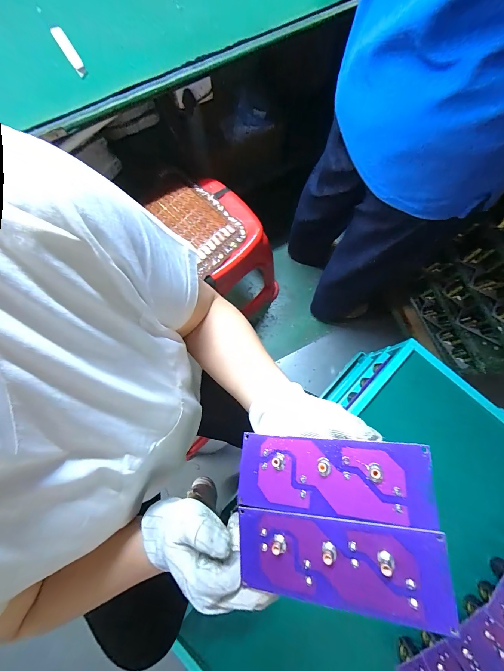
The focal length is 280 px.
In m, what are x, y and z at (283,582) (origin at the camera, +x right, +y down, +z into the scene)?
(0.022, 0.176, 0.198)

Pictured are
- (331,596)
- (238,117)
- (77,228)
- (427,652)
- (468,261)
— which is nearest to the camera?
(77,228)

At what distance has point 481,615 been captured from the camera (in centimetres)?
53.5

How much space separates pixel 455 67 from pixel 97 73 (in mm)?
1042

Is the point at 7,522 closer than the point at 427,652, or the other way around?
the point at 7,522

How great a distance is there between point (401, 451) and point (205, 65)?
2.457 feet

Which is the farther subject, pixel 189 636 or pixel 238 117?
pixel 238 117

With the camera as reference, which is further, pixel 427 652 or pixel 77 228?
pixel 427 652

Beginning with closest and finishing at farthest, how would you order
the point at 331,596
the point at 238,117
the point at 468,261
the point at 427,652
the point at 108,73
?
the point at 331,596
the point at 427,652
the point at 468,261
the point at 108,73
the point at 238,117

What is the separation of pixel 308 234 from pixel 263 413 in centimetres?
87.1

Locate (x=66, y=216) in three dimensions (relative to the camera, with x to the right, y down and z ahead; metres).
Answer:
(-0.106, -0.068, 0.161)

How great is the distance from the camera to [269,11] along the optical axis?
682mm

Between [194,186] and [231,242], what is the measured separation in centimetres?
20.9

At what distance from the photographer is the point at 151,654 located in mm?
480

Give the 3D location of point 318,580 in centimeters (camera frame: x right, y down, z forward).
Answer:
(4.6, 16.8, 19.0)

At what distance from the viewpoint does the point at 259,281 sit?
1184 millimetres

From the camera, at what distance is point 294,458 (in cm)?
21.9

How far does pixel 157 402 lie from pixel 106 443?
49 mm

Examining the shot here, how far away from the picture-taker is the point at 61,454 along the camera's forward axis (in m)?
0.208

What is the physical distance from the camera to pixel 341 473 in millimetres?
204

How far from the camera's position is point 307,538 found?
0.644ft

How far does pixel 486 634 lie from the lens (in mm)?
523

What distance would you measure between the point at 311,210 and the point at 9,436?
89.5cm
